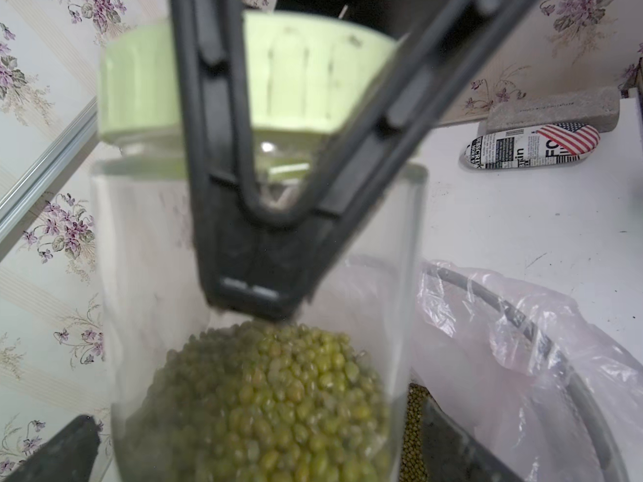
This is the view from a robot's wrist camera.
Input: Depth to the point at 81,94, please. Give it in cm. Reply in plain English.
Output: It's roughly 52.0 cm from the lens.
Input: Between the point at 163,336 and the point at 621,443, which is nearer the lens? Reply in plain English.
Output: The point at 163,336 is closer to the camera.
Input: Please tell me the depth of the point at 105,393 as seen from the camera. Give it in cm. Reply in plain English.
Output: It's 56.2 cm away.
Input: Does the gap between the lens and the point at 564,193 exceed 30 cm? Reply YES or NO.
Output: YES
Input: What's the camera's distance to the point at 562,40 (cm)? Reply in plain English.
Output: It's 65.5 cm away.
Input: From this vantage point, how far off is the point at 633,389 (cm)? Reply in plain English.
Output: Looks like 17.2 cm.
